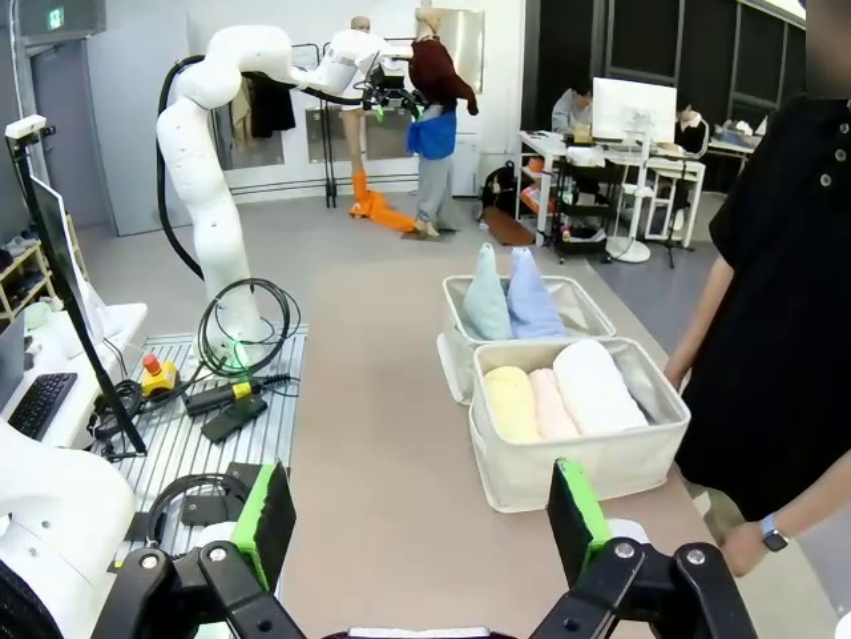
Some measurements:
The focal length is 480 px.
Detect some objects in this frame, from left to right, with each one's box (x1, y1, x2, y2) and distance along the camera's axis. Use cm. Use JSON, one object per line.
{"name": "black keyboard", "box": [9, 373, 77, 441], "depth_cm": 90.1}
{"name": "white computer monitor", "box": [32, 176, 121, 358], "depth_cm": 99.8}
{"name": "mannequin", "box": [342, 16, 414, 233], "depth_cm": 376.7}
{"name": "mannequin", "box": [408, 9, 479, 240], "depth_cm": 281.5}
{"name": "white fabric storage basket", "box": [437, 276, 616, 405], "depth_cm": 93.8}
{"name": "white fabric storage basket", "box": [469, 338, 690, 513], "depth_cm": 59.3}
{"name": "yellow rolled towel", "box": [484, 366, 540, 443], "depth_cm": 72.1}
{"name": "blue folded towel", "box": [507, 248, 569, 339], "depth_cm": 84.6}
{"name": "pink rolled towel", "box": [529, 369, 581, 441], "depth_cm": 68.0}
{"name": "white rolled towel", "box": [553, 339, 649, 437], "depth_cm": 65.1}
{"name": "white computer monitor", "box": [592, 79, 677, 144], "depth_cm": 291.8}

